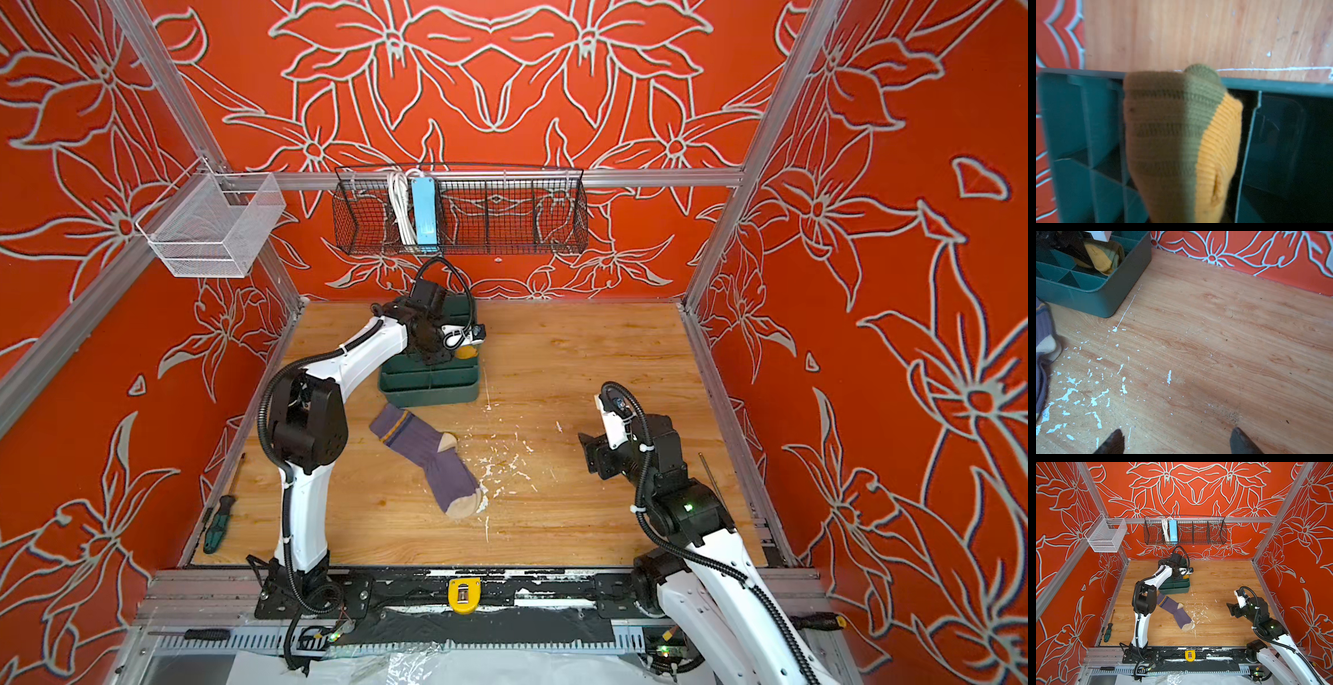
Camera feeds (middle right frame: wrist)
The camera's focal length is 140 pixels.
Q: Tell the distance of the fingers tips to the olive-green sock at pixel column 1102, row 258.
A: 354 mm away.
